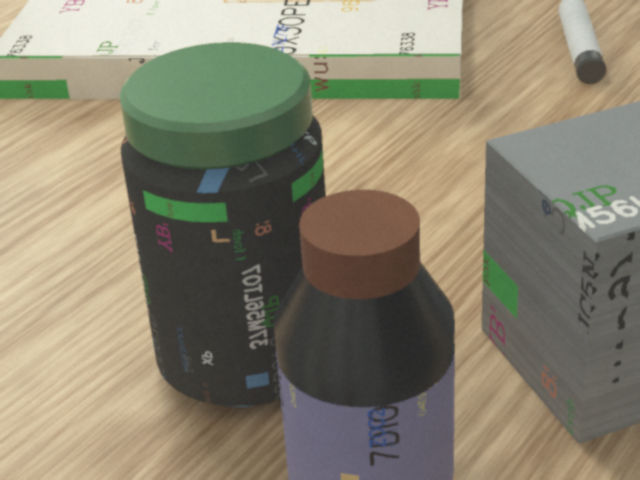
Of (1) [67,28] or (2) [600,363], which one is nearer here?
(2) [600,363]

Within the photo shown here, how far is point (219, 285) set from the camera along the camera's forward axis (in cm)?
35.8

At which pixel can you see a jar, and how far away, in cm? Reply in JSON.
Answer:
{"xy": [219, 208], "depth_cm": 34.3}

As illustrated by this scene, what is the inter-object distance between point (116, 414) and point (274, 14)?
0.270m

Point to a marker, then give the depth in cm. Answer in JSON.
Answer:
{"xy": [582, 41], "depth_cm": 57.4}

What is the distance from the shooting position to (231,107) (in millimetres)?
339

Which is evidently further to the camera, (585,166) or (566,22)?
(566,22)

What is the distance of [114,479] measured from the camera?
1.210 ft

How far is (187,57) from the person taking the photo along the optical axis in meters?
0.367

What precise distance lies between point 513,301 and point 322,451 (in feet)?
0.332

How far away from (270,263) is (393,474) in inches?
3.01

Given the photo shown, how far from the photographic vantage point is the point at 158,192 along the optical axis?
34.5 cm

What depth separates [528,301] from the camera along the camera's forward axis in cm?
37.7

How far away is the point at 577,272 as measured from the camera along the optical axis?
1.120 feet

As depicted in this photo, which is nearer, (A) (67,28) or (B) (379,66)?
(B) (379,66)

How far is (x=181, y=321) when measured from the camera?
371mm

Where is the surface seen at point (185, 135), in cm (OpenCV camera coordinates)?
(-3.7, -2.9, 33.3)

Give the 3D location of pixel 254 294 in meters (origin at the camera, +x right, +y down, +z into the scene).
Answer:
(-0.020, 0.016, 0.361)

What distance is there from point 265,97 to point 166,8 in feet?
0.944
